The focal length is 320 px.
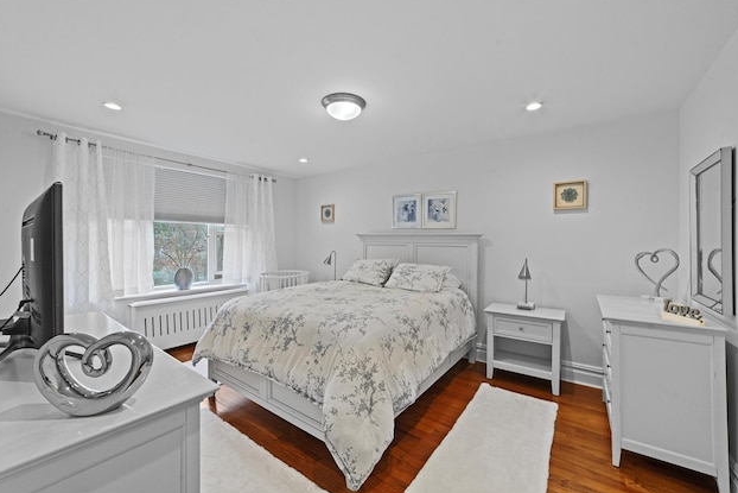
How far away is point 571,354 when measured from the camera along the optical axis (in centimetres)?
296

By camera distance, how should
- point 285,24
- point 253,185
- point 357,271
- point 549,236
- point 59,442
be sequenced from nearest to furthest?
point 59,442 < point 285,24 < point 549,236 < point 357,271 < point 253,185

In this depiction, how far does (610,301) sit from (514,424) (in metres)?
1.16

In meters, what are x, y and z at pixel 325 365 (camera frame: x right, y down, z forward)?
(-0.25, 0.70, 1.89)

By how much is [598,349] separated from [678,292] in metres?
0.76

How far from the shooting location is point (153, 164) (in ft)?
11.9

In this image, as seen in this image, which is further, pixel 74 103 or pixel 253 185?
pixel 253 185

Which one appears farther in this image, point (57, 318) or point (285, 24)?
point (285, 24)

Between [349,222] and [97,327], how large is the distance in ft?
10.9

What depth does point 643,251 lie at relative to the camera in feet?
8.68

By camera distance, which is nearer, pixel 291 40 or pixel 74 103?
pixel 291 40

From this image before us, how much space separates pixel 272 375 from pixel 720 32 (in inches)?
124

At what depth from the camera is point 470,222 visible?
357 centimetres

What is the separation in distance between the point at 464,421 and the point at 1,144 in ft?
14.1

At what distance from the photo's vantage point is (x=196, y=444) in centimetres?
90

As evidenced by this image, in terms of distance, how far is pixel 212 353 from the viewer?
8.19 ft

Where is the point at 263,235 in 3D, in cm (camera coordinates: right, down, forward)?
(-154, -16, 473)

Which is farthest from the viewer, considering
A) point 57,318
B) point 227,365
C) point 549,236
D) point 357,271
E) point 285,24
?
point 357,271

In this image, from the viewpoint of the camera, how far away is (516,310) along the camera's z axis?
2.97 meters

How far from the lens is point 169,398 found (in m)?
0.84

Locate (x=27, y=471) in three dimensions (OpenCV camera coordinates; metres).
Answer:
(-0.66, 0.44, 0.63)

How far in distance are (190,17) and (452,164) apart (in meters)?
2.80

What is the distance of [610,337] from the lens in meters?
1.94
